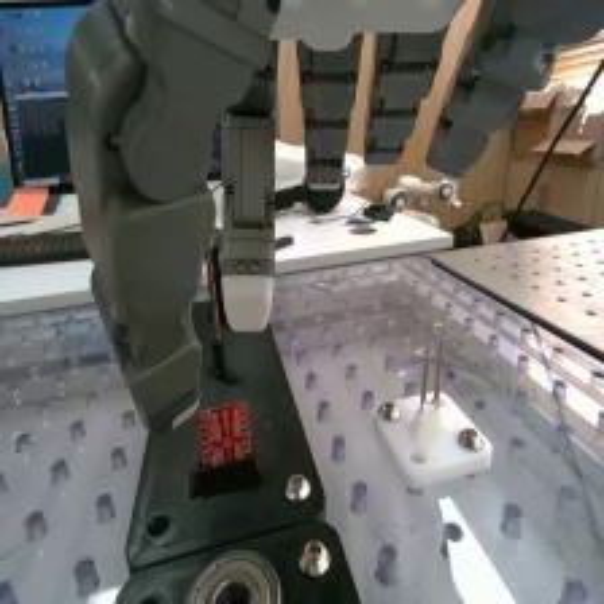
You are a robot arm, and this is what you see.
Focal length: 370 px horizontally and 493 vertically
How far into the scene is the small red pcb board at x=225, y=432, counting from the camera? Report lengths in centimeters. approximately 13.9 cm
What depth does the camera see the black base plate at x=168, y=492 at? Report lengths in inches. approximately 5.4 in
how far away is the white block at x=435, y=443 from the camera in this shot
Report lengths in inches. approximately 5.9 in
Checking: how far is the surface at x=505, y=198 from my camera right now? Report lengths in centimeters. approximately 307.0 cm
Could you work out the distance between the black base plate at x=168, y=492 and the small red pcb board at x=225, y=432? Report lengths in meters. approximately 0.026 m
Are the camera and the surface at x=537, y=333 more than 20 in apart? no
